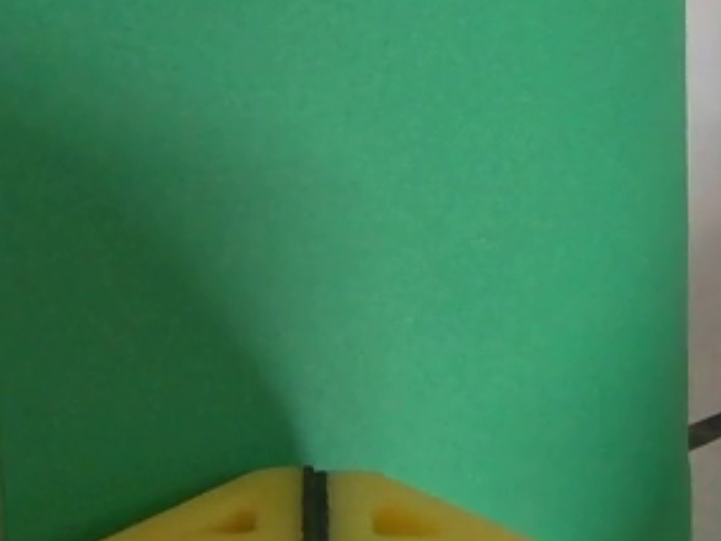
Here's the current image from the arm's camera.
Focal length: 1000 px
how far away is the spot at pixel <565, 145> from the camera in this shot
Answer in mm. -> 123
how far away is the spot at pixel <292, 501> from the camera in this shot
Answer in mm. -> 85
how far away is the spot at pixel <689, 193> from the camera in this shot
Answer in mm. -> 150
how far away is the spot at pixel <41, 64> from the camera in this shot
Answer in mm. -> 76
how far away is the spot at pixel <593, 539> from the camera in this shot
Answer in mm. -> 138
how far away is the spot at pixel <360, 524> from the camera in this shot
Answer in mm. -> 83
